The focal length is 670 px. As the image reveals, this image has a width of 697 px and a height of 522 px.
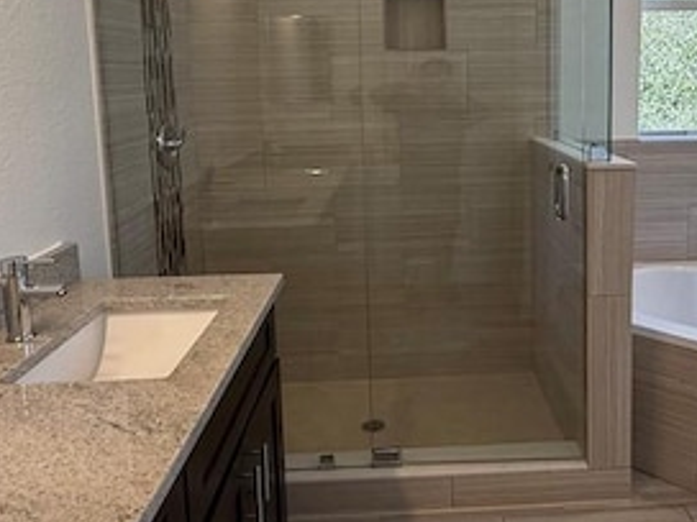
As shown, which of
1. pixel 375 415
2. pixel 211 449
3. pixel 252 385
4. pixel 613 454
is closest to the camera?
pixel 211 449

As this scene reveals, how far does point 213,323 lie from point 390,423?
1.29 meters

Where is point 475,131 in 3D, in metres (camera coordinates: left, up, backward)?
(-0.57, 0.58, -2.86)

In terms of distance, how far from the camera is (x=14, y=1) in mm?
1604

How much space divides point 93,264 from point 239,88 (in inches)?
43.5

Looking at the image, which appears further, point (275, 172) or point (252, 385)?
point (275, 172)

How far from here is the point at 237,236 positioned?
3.05 m

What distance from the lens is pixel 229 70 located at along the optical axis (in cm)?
286

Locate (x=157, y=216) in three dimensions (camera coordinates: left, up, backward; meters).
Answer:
(0.69, 0.19, -2.64)

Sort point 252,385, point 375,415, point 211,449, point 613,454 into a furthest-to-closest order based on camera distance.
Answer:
point 375,415
point 613,454
point 252,385
point 211,449

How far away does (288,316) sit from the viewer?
3028 millimetres

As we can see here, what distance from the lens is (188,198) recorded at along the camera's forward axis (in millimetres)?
2872

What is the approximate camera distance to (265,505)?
70.2 inches

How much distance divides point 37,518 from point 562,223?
195 centimetres

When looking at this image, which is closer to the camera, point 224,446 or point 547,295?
point 224,446

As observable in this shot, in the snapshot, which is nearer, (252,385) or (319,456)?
(252,385)

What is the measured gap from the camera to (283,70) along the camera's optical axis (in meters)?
2.84

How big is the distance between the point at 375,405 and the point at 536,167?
3.83ft

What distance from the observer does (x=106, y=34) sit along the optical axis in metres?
2.11

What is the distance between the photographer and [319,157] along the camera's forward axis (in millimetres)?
2918

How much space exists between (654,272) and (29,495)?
2.56 meters

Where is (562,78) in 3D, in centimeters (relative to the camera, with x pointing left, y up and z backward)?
(-91, 78, -265)

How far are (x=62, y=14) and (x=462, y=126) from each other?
1620 mm
